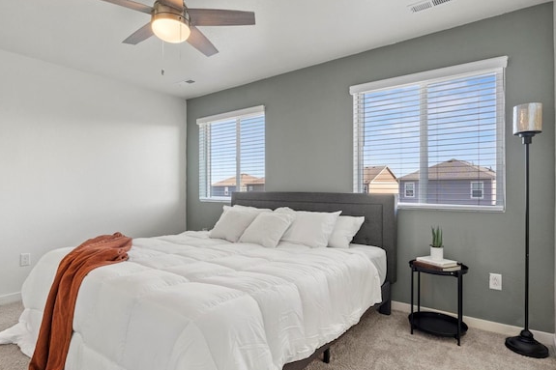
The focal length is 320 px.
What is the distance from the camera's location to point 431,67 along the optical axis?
3150mm

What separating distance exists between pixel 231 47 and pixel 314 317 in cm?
275

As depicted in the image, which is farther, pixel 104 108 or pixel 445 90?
pixel 104 108

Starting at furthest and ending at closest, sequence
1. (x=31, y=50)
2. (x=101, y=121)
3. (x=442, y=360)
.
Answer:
(x=101, y=121) > (x=31, y=50) > (x=442, y=360)

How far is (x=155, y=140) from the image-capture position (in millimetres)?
4904

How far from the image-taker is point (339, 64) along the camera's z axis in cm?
372

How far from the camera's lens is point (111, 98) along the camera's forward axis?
4.32 meters

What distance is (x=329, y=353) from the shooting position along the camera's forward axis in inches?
88.8

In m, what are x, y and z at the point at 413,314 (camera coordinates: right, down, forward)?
(1.21, 1.16, 2.94)

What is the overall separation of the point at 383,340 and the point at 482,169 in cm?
170

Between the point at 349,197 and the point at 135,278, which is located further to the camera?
the point at 349,197

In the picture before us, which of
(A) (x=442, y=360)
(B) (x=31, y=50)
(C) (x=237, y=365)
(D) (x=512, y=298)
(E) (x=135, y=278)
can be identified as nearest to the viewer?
(C) (x=237, y=365)

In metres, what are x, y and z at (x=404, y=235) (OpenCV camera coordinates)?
(1.24, 0.50, 3.25)

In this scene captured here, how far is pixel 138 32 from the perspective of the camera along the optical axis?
235 cm

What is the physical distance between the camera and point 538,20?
2679mm

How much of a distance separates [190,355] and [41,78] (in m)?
3.86

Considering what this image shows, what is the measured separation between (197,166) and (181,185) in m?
0.42

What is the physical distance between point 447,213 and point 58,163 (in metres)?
4.28

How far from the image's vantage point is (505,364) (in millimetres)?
2279

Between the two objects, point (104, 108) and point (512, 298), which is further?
point (104, 108)

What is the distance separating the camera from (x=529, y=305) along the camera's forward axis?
265 cm

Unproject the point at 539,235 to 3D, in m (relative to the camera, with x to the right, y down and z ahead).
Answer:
(2.05, 0.40, 2.63)

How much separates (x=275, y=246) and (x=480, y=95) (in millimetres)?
2269
